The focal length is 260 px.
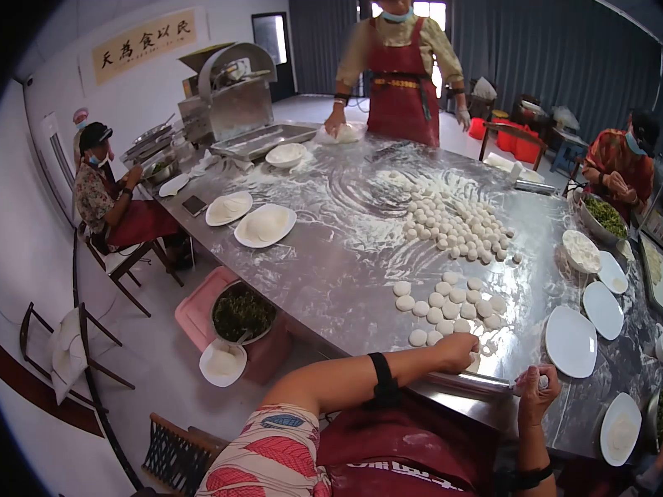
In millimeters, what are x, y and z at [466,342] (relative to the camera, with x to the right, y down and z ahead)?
(222, 158, 359)

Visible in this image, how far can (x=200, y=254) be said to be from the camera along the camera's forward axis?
55.65 inches

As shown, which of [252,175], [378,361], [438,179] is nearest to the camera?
[378,361]

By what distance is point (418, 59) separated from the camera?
79.7 cm

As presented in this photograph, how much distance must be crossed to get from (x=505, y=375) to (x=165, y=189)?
1.40 m

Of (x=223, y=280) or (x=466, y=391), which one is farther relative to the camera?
(x=223, y=280)

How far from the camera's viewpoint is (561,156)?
5.959 feet

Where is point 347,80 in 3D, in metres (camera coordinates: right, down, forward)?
(0.051, -0.747, 0.956)

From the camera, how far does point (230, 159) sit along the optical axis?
3.796ft

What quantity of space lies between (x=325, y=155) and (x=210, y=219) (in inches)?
21.54

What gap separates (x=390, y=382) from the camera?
321 millimetres

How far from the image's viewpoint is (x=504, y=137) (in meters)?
2.04

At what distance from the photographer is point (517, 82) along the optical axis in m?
2.03

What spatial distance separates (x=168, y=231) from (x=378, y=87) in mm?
1312

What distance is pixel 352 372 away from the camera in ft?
1.04

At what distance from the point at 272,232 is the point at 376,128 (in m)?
0.76

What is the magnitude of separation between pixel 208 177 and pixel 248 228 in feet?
1.73

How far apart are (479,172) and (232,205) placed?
3.075ft

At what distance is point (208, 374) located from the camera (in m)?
0.71

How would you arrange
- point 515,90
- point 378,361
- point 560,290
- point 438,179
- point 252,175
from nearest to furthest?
point 378,361 → point 560,290 → point 438,179 → point 252,175 → point 515,90

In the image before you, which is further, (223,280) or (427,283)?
(223,280)

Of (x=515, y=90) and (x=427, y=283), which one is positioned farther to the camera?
(x=515, y=90)

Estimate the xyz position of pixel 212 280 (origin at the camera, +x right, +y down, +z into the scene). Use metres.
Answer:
(-0.517, 0.134, 1.008)
